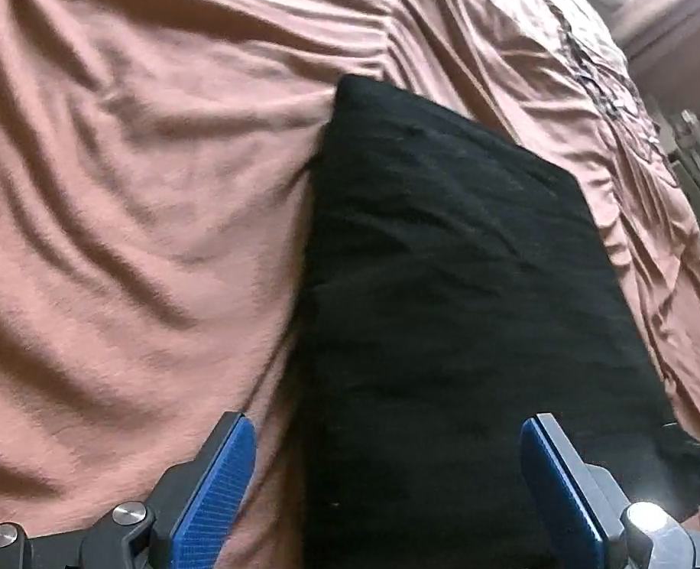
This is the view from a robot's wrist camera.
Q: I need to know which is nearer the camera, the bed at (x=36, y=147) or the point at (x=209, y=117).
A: The bed at (x=36, y=147)
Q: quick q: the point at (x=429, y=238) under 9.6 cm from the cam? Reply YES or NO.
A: NO
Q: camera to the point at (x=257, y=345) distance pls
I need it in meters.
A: 0.199 m
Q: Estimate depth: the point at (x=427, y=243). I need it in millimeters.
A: 219 mm
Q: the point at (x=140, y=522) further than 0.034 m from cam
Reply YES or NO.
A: YES
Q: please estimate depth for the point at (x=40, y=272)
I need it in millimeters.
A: 152 mm
